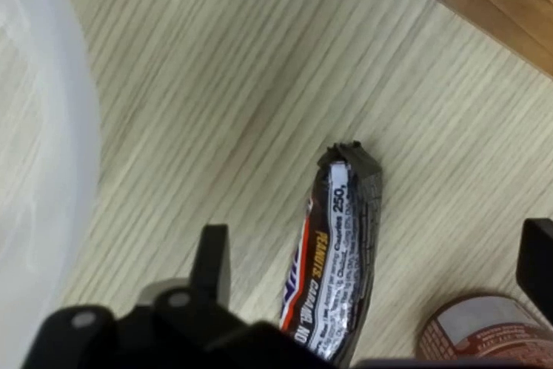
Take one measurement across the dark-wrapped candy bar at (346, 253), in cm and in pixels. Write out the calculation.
Real size: about 3.1 cm
Edge pixels: (299, 240), (374, 261)
Apparent size = sqrt((374 - 299)^2 + (261 - 240)^2) = 78 px
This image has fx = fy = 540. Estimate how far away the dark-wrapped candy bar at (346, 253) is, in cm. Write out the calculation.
Depth = focal length * real size / apparent size = 540 * 3.1 / 78 = 21.5 cm
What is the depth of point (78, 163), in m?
0.153
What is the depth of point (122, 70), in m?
0.217
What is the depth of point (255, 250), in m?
0.233
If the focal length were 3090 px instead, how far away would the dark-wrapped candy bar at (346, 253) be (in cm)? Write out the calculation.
Depth = focal length * real size / apparent size = 3090 * 3.1 / 78 = 122.8 cm
